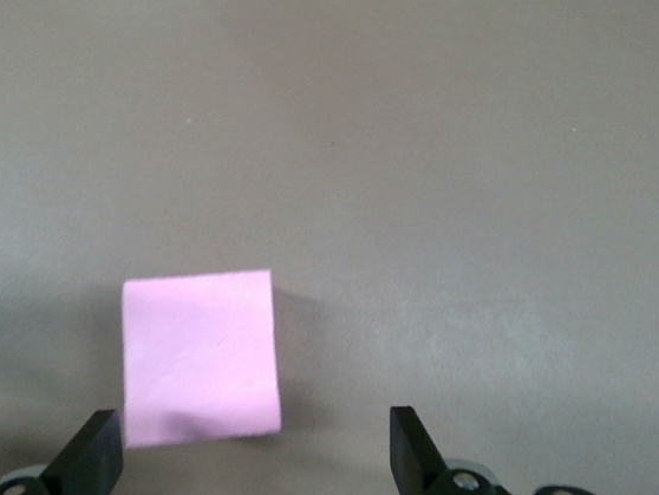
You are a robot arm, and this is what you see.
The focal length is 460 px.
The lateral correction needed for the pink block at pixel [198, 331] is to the left.
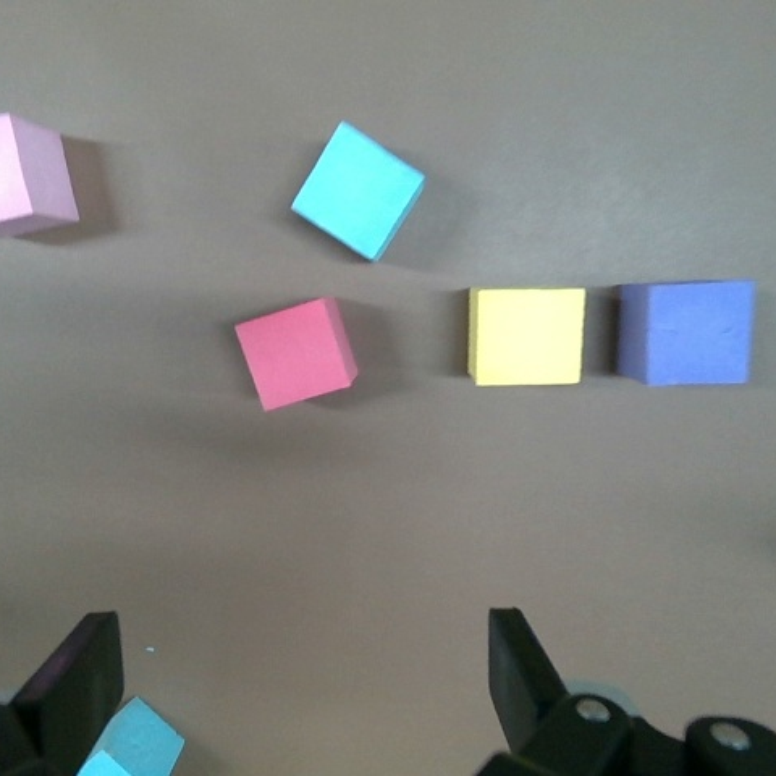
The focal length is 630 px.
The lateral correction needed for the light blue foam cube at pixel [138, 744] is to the left.
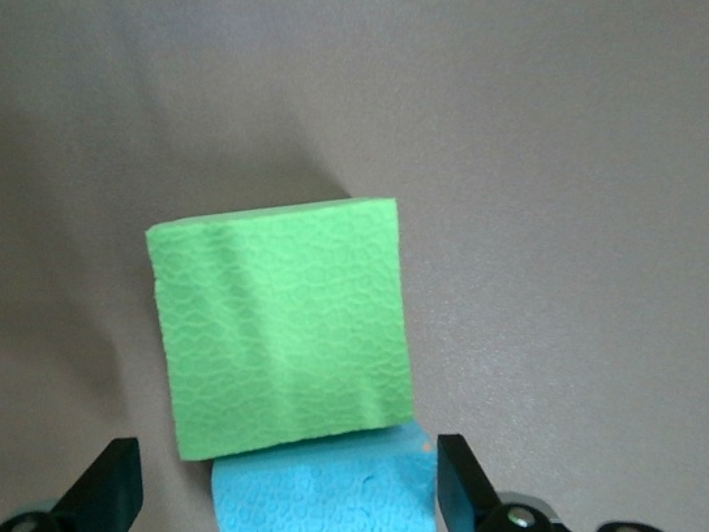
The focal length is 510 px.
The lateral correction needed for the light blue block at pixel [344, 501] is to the right.
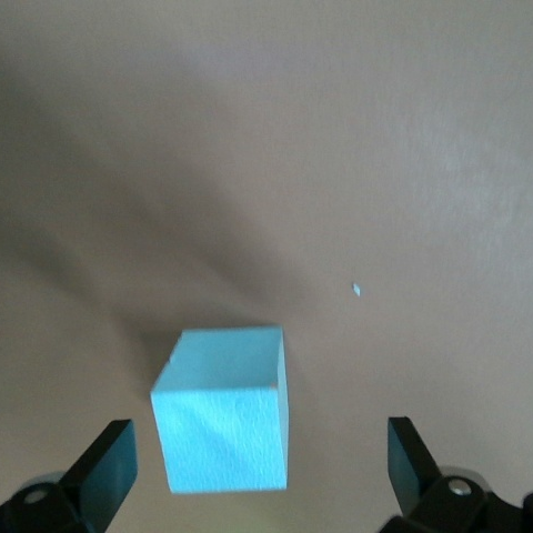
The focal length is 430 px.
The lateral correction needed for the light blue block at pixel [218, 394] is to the left.
